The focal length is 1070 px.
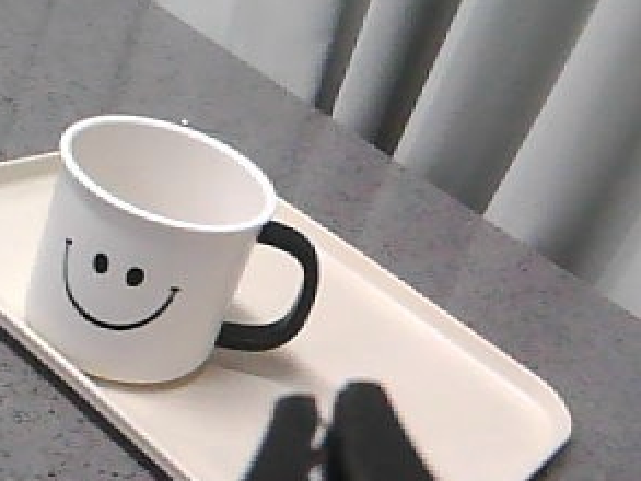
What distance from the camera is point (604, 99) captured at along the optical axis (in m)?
0.703

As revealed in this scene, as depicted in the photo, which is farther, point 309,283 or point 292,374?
point 292,374

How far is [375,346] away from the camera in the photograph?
0.562 metres

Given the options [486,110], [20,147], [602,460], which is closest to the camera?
[602,460]

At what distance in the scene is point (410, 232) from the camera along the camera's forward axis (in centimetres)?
70.0

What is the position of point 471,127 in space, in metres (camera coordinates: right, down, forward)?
(0.112, -0.083, 0.791)

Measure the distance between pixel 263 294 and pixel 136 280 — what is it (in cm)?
14.3

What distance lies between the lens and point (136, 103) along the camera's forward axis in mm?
717

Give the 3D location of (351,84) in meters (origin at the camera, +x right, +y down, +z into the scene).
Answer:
(0.023, -0.119, 0.816)

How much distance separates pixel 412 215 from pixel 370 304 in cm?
14.2

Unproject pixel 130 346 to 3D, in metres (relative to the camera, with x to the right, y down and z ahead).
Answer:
(-0.078, 0.043, 0.448)

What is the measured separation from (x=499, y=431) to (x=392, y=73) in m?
0.351

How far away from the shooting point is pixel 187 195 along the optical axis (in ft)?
1.638

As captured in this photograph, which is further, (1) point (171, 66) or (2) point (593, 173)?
(1) point (171, 66)

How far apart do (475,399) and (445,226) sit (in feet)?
0.639

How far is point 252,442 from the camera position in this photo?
464 millimetres

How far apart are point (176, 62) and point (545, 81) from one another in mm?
272

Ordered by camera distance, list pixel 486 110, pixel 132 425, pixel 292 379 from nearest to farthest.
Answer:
pixel 132 425 → pixel 292 379 → pixel 486 110

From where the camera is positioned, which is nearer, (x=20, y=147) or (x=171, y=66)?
(x=20, y=147)

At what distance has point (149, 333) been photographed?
0.446m

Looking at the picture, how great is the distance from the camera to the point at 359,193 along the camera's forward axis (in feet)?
2.367

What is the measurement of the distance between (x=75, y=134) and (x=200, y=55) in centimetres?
39.4

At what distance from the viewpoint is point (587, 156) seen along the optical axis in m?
0.725
